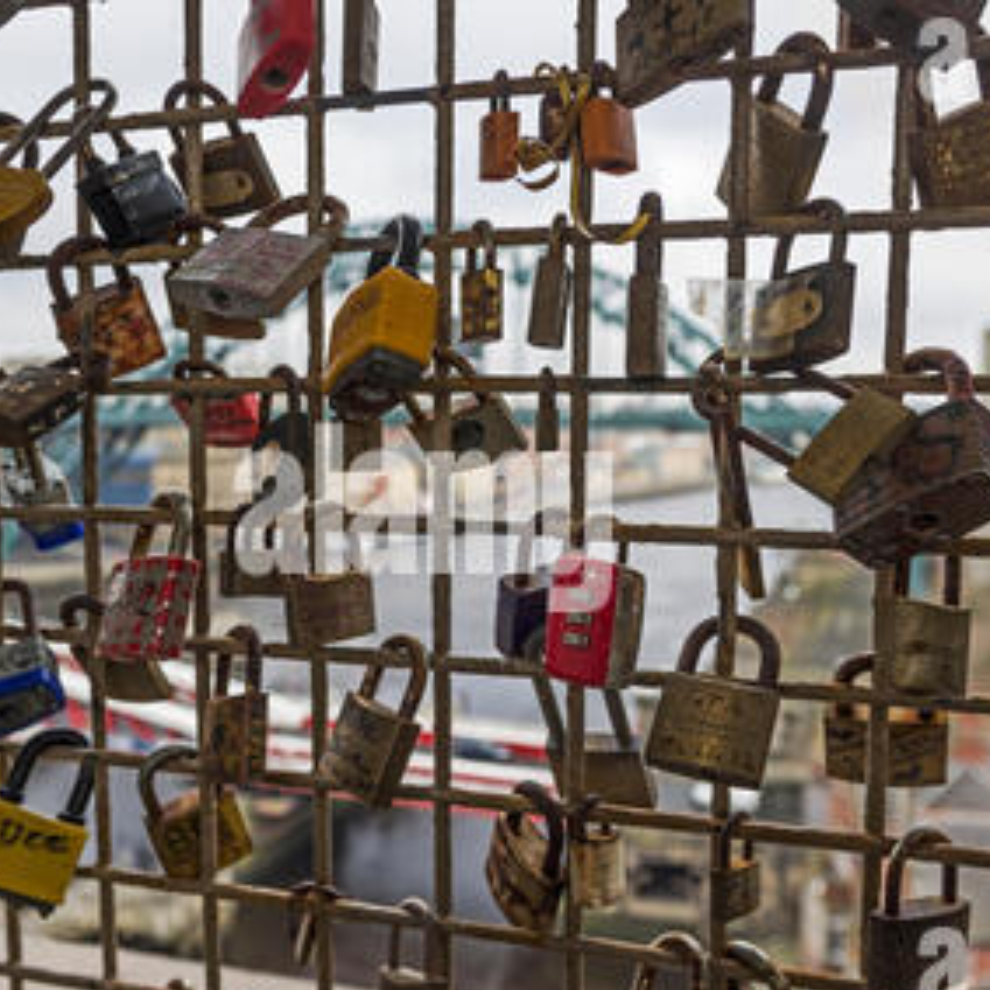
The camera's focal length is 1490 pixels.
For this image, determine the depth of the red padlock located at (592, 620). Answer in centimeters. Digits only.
49.0
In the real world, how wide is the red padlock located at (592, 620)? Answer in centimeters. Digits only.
2.9
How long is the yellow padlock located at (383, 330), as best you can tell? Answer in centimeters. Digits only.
7.0
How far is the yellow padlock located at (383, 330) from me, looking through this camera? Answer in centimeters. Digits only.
49.6
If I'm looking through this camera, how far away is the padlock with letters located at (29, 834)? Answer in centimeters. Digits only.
54.4
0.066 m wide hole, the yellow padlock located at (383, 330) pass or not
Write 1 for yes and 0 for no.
1
